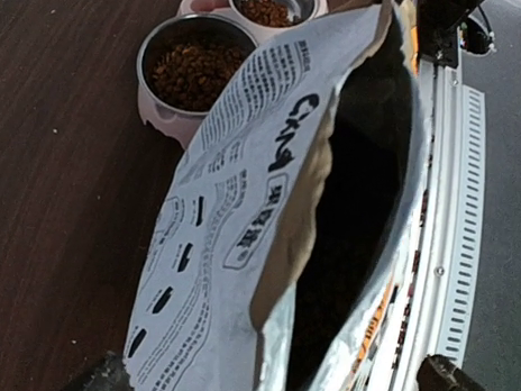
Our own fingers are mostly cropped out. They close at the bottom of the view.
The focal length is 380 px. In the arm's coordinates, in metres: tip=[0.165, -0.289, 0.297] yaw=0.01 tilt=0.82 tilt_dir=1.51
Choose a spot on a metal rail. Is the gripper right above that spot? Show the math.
Metal rail: at (464, 185)
Going straight down, the gripper lands at: (253, 346)
Offset right in the picture ≈ 0.262 m
Offset up in the picture ≈ 0.180 m
Picture right, in the arm's axes = (cos(yaw), sin(yaw)) = (cos(0.01), sin(0.01)) = (1.000, 0.010)
Picture up, in the arm's axes = (-sin(yaw), cos(yaw)) = (-0.010, 1.000)
Move = offset right × picture right + offset up × picture up = 0.262 × (1.000, 0.010) + 0.180 × (-0.010, 1.000) = (0.260, 0.183) m
Target = tip + move = (0.165, -0.289) + (0.260, 0.183) = (0.425, -0.106) m
Length of the move = √(0.260² + 0.183²) = 0.318 m
Lined up (within 0.02 m)? 0.318 ≥ 0.02, so no
